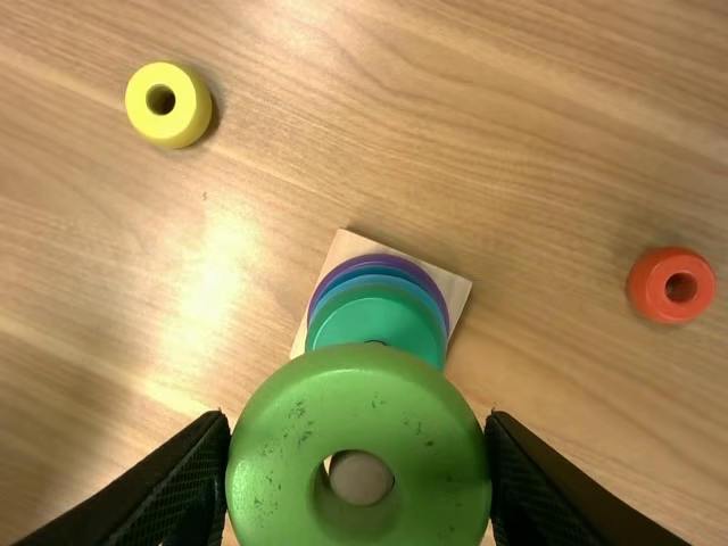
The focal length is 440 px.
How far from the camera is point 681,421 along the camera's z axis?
0.271 meters

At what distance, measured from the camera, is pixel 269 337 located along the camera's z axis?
283 mm

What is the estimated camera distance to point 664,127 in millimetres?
252

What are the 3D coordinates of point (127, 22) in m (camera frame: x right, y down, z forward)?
(-0.139, -0.154, 0.266)

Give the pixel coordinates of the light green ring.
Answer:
[427, 415]

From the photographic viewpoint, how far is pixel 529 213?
10.35 inches

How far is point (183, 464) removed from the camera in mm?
71

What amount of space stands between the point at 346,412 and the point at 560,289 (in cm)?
22.5

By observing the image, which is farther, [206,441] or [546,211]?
[546,211]

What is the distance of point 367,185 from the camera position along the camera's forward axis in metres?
0.268

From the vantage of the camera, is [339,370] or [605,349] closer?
[339,370]

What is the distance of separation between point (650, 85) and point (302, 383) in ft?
0.909

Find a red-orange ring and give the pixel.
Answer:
[671, 286]

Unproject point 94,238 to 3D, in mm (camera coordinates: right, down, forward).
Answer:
(-169, -24, 283)

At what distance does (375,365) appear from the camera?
0.082 metres

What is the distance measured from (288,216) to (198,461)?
0.683ft

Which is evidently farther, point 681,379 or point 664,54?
point 681,379

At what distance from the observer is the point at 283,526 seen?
0.270ft
